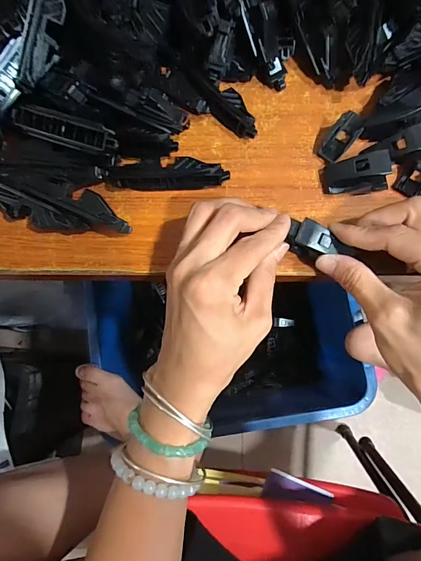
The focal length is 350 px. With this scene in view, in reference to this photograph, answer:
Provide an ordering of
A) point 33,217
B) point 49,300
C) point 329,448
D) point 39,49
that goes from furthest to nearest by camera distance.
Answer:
point 329,448 → point 49,300 → point 33,217 → point 39,49

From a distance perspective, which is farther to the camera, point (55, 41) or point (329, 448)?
point (329, 448)

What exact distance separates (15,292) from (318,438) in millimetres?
702

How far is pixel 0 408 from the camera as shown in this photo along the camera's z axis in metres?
0.447

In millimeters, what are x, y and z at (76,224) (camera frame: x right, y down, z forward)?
(-91, -38, 241)

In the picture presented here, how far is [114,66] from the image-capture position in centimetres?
22.1

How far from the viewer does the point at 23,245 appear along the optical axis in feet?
0.837

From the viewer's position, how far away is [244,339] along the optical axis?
204 mm

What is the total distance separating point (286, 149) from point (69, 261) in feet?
0.580

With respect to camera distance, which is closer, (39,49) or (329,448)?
(39,49)

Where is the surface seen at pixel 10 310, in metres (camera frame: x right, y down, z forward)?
(-0.385, 0.057, 0.682)

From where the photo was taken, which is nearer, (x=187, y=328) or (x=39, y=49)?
(x=187, y=328)

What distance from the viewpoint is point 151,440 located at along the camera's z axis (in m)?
0.213

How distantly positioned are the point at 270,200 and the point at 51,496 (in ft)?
0.976

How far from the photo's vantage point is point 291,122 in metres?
0.263

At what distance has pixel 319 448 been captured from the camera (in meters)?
0.783

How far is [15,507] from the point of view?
271mm

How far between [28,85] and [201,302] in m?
0.174

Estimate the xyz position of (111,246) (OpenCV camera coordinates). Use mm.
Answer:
(-71, -24, 252)

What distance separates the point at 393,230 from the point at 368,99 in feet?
0.401

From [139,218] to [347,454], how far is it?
0.723m

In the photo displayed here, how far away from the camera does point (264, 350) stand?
2.279ft

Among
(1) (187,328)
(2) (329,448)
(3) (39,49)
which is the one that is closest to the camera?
(1) (187,328)
